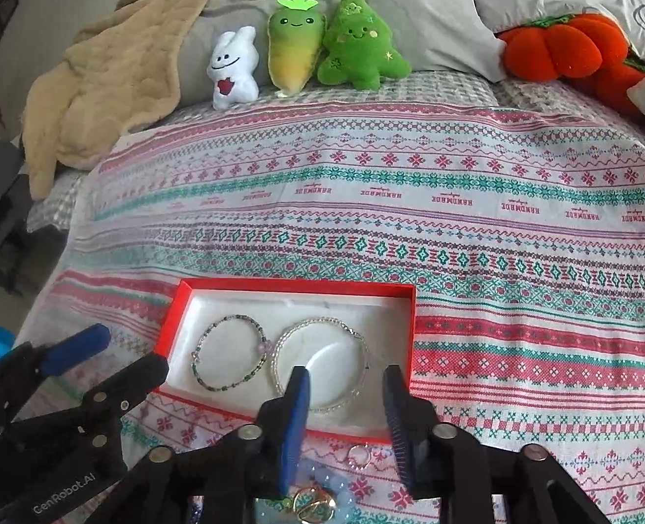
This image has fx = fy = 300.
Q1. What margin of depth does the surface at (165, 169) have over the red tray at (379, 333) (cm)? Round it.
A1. 26 cm

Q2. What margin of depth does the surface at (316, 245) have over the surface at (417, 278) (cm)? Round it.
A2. 4 cm

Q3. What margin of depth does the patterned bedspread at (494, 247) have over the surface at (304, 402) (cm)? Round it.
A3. 14 cm

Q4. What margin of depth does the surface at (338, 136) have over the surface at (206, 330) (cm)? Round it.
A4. 13 cm

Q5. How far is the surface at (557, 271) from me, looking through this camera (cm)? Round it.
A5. 21 cm

